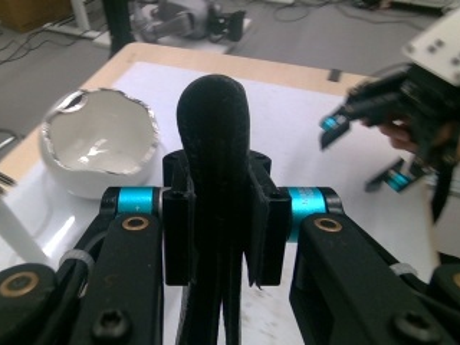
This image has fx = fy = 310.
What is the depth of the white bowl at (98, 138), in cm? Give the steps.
True size ≈ 12.9 cm
Edge pixels: (98, 89), (98, 197)
Size in the image = 197 - 89 = 108 px
Distance from the camera = focal length · true size / size in the image = 310 · 12.9 / 108 = 37.0 cm
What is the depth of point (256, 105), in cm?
52.2
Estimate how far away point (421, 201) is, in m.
0.38
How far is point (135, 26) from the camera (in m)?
1.98
